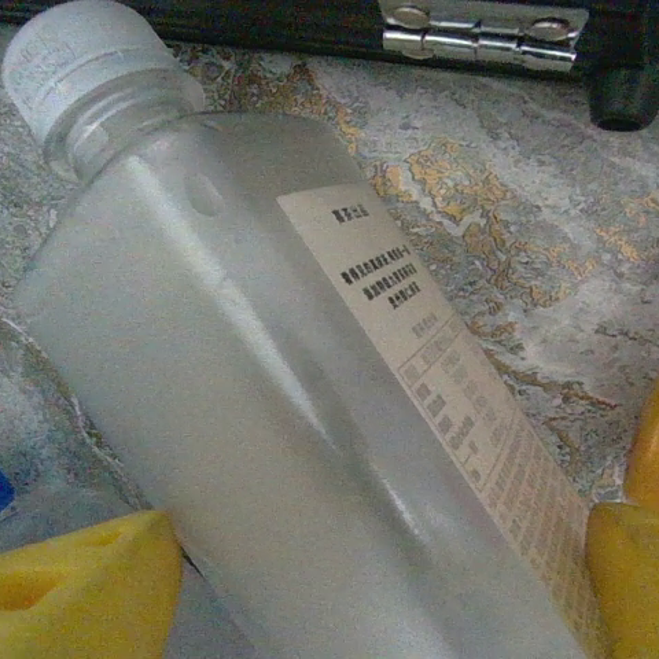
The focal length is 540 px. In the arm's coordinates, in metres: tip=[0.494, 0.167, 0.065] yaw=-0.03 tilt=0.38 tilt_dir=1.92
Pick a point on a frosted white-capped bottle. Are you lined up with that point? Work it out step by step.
Frosted white-capped bottle: pixel (280, 412)
Spot straight below the gripper: (384, 533)
Offset right in the picture ≈ -0.011 m
Offset up in the picture ≈ 0.026 m
Picture right, in the arm's axes = (cos(yaw), sin(yaw)) = (cos(-0.03), sin(-0.03)) = (1.000, -0.030)
Picture up, in the arm's axes = (-sin(yaw), cos(yaw)) = (0.030, 1.000)
Move = offset right × picture right + offset up × picture up = -0.011 × (1.000, -0.030) + 0.026 × (0.030, 1.000) = (-0.010, 0.026) m
New position = tip + move = (0.494, 0.167) + (-0.010, 0.026) = (0.484, 0.193) m
Distance to move = √((-0.010)² + 0.026²) = 0.028 m
Lined up (within 0.02 m)? 0.028 ≥ 0.02, so no
